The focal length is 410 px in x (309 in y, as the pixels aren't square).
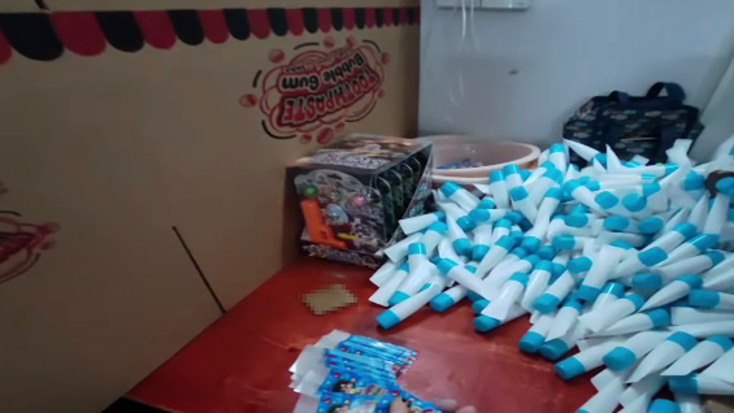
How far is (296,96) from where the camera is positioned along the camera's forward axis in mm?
645

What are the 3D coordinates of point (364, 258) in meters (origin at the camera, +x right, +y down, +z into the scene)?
(-0.001, 0.115, 0.666)

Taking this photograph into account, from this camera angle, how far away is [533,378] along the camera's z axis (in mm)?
411

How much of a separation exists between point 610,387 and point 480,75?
0.802 m

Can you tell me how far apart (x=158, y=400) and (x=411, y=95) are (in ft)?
2.917

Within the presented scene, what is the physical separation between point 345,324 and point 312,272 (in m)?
0.161

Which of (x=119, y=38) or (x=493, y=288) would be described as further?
(x=493, y=288)

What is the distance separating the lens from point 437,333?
50.3cm

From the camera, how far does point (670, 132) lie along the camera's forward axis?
73.2cm

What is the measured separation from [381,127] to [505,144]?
273 millimetres

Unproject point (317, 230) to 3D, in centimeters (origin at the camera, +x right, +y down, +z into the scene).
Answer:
(-7.5, 5.6, 68.1)

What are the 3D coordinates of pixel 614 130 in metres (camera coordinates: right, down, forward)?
(0.451, -0.180, 0.745)

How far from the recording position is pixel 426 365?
1.488 ft

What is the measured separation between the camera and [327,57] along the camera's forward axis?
0.697 meters

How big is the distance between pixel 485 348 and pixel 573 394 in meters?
0.124

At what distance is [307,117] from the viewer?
2.220 feet

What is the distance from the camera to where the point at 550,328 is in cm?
45.5

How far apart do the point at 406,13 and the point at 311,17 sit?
1.091 feet

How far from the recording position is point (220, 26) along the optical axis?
51.5 centimetres
